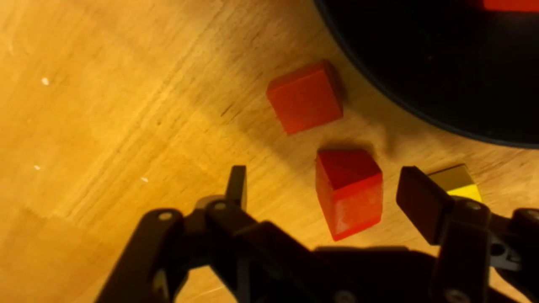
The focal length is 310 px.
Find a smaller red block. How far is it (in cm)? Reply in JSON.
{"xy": [305, 103], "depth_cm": 15.8}
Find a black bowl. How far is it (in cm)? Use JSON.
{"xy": [421, 80], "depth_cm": 11.3}
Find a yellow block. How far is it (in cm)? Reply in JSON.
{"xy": [454, 179], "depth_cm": 17.8}
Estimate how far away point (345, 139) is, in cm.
18.6
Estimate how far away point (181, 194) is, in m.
0.235
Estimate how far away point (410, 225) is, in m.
0.218
